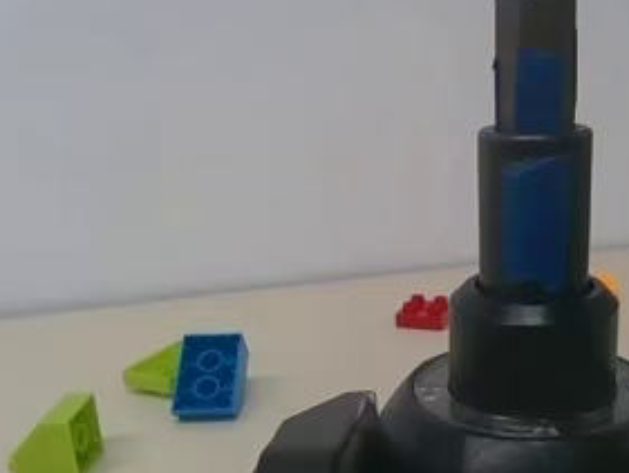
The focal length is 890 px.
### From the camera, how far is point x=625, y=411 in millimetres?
approximately 80 millimetres

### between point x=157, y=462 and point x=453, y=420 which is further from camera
point x=157, y=462

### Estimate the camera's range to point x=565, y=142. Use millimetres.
approximately 78 millimetres

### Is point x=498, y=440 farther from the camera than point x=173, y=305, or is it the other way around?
point x=173, y=305

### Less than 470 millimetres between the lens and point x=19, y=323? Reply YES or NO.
NO

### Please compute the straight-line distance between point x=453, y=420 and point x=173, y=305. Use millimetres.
approximately 565 millimetres

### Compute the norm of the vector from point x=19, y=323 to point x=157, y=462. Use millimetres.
approximately 247 millimetres

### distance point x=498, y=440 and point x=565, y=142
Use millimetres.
approximately 28 millimetres

